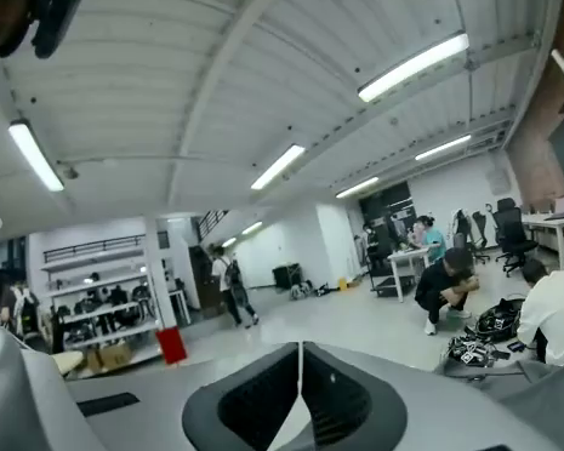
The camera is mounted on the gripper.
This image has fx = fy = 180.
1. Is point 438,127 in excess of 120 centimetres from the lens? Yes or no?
yes
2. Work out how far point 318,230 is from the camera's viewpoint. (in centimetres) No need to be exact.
480
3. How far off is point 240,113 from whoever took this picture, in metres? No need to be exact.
2.13
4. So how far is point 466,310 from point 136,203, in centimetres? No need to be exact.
550
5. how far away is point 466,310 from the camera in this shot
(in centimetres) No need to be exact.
133
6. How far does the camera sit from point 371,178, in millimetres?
4168
